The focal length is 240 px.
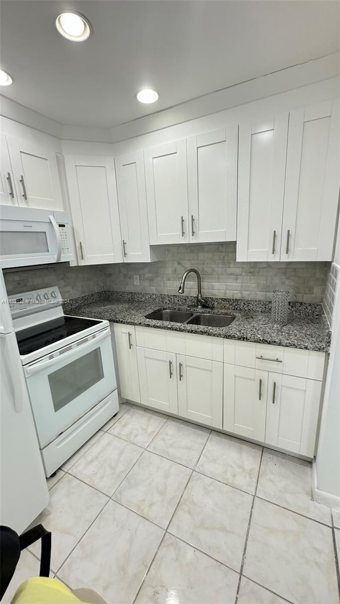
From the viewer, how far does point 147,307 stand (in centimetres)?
239

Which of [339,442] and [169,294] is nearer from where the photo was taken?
[339,442]

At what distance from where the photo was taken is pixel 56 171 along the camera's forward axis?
194 centimetres

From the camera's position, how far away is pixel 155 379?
6.73 ft

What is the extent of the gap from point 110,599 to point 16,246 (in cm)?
192

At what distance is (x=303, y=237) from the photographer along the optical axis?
1.56 meters

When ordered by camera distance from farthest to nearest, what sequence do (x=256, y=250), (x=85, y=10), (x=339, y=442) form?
1. (x=256, y=250)
2. (x=339, y=442)
3. (x=85, y=10)

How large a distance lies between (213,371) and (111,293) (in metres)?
1.59

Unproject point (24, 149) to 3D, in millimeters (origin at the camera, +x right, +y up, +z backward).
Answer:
(-1035, 1080, -1697)

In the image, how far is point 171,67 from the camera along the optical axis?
1.34 m

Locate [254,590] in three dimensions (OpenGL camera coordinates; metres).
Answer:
(0.38, -1.30, -1.08)

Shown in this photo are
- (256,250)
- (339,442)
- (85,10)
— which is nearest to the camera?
(85,10)

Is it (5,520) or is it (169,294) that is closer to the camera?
(5,520)

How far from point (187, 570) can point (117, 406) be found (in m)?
1.24

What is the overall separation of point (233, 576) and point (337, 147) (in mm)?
2303

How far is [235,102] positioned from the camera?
5.18 ft

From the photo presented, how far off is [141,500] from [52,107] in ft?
8.80

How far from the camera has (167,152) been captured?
1.85 metres

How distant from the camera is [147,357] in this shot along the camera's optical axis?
80.2 inches

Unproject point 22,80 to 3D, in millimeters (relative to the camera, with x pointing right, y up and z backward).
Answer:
(-854, 1280, -1380)

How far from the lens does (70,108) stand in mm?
1706

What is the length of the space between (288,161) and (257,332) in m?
1.10
